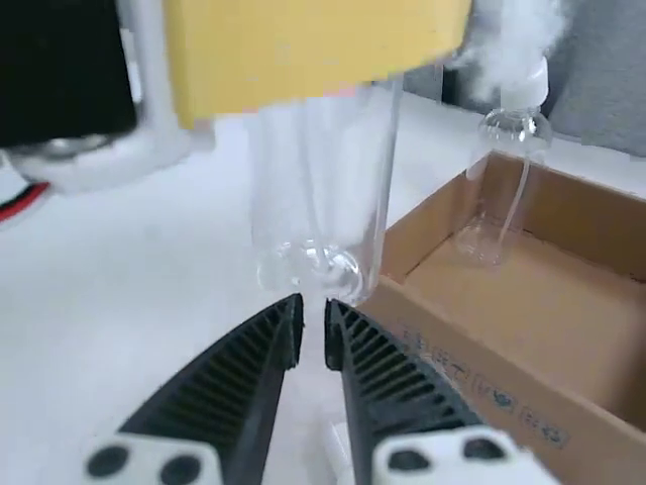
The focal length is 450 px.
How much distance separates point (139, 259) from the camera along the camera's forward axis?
11.97 inches

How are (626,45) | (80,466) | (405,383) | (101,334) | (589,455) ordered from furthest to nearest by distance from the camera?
(626,45)
(101,334)
(589,455)
(405,383)
(80,466)

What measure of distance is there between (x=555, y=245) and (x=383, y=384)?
26.8 cm

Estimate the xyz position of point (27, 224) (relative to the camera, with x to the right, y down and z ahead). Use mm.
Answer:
(-221, -13, 331)

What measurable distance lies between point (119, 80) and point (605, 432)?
19.9 centimetres

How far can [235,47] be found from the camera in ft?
0.258

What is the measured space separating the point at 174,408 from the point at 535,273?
0.271 m

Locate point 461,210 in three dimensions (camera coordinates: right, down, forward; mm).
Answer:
(91, -23, 320)

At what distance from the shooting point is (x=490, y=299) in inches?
11.26

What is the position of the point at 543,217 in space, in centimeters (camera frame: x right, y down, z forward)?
(14.6, -1.7, 31.6)

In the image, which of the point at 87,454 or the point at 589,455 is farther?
the point at 589,455

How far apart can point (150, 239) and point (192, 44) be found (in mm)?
265

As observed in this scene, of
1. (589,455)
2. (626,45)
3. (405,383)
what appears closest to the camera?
(405,383)

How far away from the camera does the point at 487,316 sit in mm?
277

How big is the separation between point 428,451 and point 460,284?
23.0cm

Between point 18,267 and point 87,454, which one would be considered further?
point 18,267

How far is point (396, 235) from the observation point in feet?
0.895

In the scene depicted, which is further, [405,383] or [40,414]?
[40,414]

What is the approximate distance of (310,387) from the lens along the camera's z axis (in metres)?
0.237

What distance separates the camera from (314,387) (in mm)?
237

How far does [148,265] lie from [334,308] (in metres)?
0.210

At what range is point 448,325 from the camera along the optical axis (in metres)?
0.210

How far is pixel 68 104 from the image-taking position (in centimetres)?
7.7
